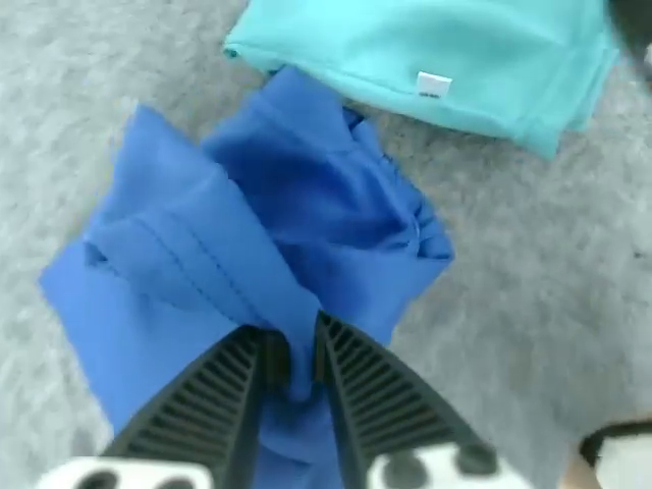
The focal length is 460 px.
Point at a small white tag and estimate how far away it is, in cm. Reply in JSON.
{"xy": [431, 86], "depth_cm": 19.8}
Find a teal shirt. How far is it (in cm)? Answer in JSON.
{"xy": [526, 63], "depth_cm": 20.1}
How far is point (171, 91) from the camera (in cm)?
24.1
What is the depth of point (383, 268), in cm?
17.6
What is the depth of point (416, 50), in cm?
20.3
